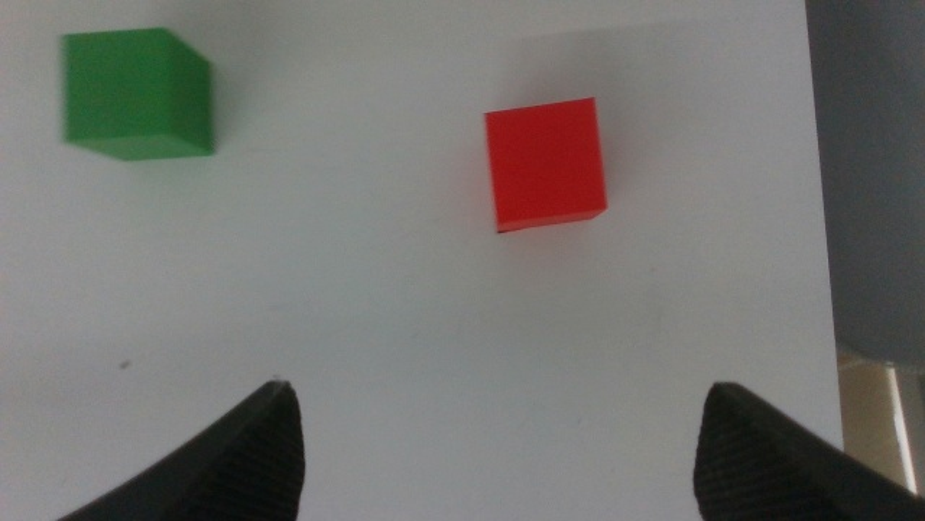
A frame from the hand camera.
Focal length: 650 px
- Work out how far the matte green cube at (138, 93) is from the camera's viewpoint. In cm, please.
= 29.6
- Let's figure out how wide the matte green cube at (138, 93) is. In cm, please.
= 7.0
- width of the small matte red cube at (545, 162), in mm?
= 50
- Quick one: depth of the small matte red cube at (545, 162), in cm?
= 29.0
